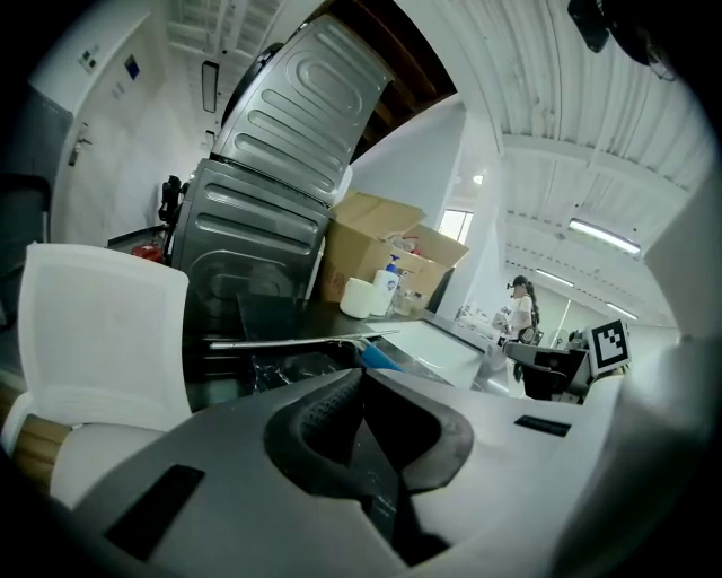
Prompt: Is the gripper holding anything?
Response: The gripper doesn't appear to be holding anything.

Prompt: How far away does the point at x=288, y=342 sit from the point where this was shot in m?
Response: 0.23 m

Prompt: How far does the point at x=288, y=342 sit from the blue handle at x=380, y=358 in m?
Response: 0.14 m

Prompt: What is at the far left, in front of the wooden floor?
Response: It is a white chair with a mesh-like back.

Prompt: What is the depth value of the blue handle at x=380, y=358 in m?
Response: 0.24 m

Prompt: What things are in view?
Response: White chair, cardboard box, pump bottle, grey metal appliances, door, person, ceiling lights

